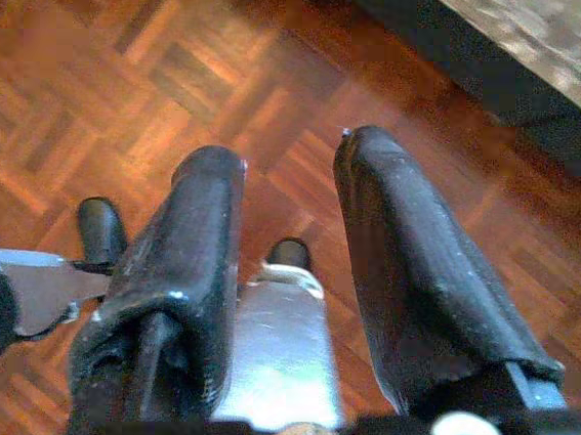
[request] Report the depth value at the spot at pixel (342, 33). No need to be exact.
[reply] Roughly 0.64 m.
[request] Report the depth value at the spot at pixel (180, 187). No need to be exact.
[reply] Roughly 0.07 m.
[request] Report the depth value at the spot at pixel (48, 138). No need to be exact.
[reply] Roughly 0.68 m.
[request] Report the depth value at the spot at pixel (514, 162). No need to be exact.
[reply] Roughly 0.66 m.
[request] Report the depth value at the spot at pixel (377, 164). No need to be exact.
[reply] Roughly 0.07 m.
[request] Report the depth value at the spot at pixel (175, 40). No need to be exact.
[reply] Roughly 0.66 m.
